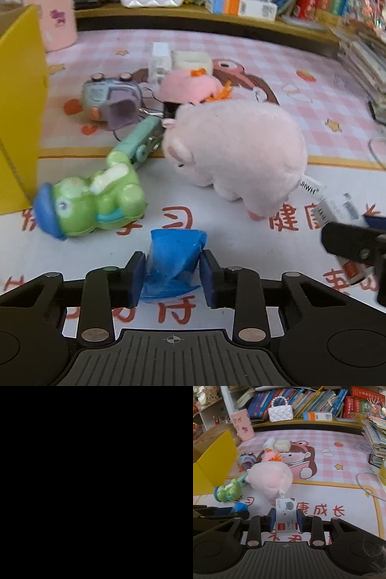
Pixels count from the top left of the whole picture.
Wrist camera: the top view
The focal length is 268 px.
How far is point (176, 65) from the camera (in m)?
0.306
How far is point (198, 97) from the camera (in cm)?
23.2
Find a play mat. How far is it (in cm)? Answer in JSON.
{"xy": [244, 242], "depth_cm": 19.2}
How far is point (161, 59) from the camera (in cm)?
28.5
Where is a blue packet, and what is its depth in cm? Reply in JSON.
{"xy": [173, 264], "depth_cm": 13.9}
